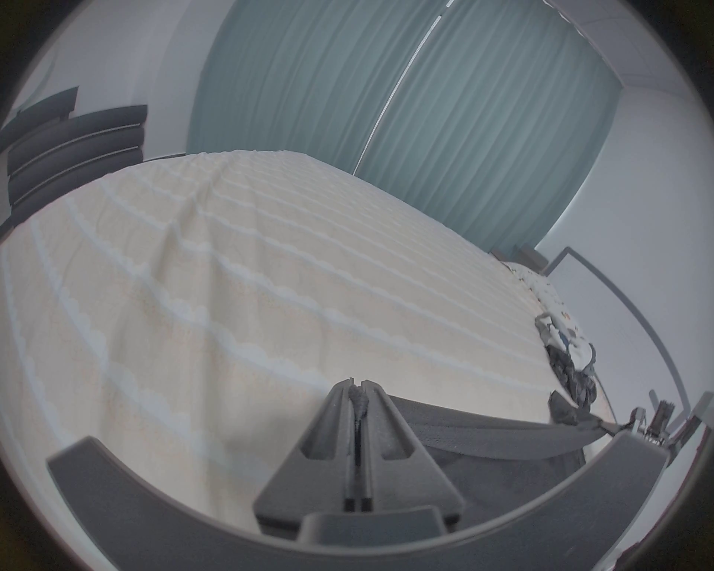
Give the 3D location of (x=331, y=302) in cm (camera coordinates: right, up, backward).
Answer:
(-2.9, -2.0, -22.2)

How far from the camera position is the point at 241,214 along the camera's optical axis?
0.896ft

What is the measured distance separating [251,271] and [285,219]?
15.5 centimetres

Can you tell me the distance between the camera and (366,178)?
4.382 ft

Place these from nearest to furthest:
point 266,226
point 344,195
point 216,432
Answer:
point 216,432 < point 266,226 < point 344,195

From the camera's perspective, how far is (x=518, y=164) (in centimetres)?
104.3

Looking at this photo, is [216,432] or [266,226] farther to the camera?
[266,226]

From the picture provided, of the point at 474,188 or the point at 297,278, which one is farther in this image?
the point at 474,188

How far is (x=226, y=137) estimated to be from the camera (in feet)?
3.95

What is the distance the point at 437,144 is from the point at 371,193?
82.0 cm

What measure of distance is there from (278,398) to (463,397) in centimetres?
20.6

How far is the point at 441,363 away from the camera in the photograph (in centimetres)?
22.5

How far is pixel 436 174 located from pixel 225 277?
152.2 centimetres

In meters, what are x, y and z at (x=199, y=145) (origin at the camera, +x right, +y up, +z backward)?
(-1.479, 1.324, -1.246)

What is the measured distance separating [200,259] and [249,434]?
178 millimetres

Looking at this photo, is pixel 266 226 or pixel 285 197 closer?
pixel 266 226

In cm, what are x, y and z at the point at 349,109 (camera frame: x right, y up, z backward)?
(-5.1, 122.7, -105.0)

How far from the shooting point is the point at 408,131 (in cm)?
109.8

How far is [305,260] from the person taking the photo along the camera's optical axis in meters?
0.26

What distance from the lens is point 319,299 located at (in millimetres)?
218

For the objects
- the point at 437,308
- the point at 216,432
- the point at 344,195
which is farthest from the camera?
the point at 344,195

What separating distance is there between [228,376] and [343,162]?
151.7cm

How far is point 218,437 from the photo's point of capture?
3.39 inches
